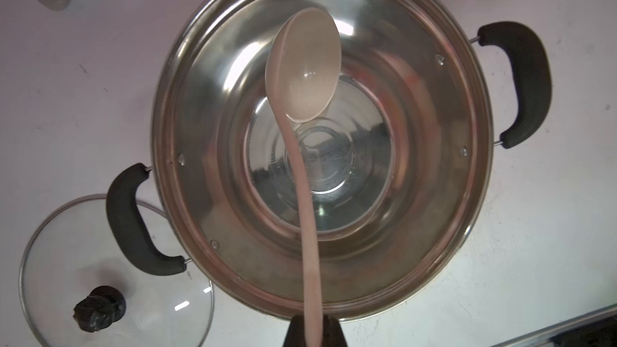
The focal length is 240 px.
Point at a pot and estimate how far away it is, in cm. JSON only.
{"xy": [398, 144], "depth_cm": 30.2}
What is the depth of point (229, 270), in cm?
20.8
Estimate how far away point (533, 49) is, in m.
0.177
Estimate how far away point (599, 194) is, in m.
0.315
